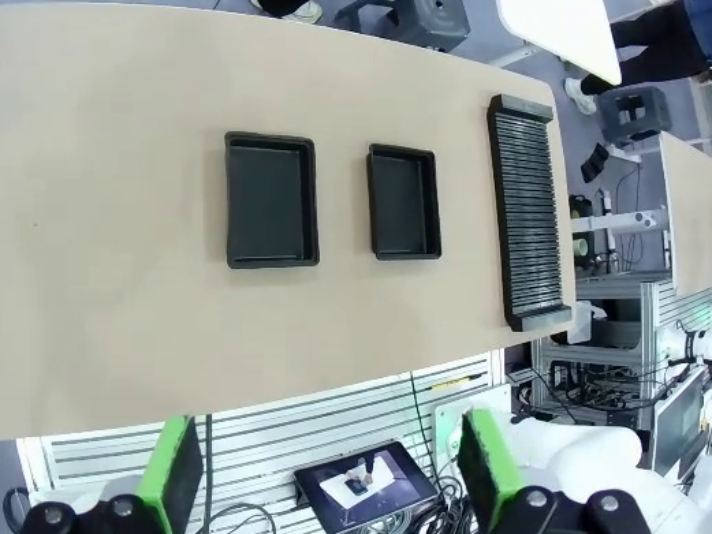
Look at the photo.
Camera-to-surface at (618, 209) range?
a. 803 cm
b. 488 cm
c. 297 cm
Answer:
c. 297 cm
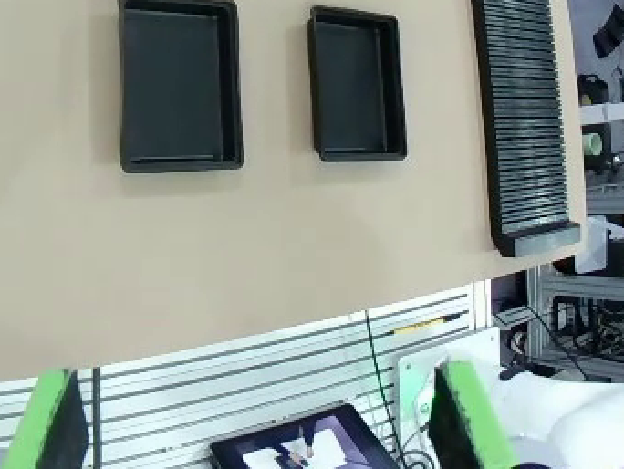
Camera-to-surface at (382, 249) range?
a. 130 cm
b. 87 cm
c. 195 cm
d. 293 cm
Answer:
b. 87 cm
